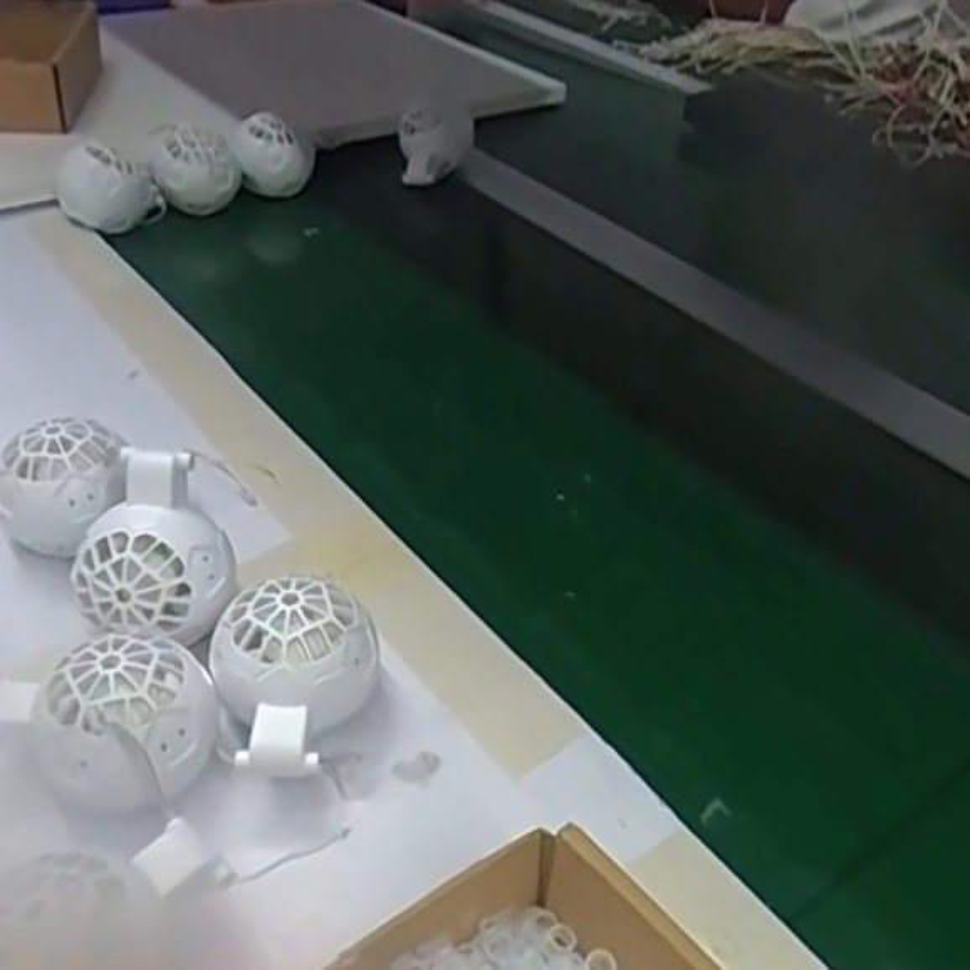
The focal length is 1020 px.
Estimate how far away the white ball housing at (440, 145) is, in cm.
85.9
